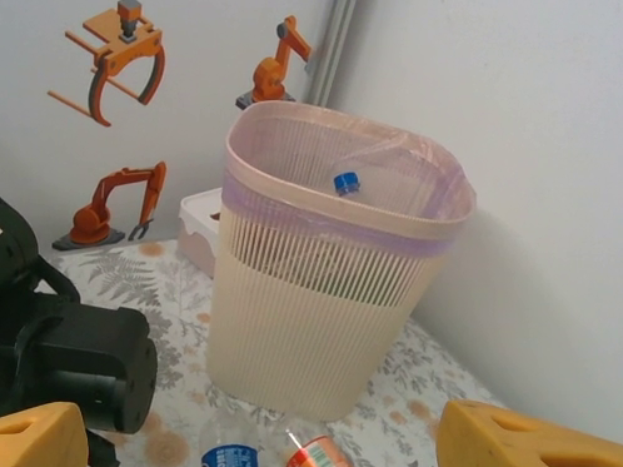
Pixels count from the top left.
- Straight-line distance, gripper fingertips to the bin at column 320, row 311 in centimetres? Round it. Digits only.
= 41
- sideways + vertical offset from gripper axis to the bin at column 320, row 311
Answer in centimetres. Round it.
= 6 right, then 21 down
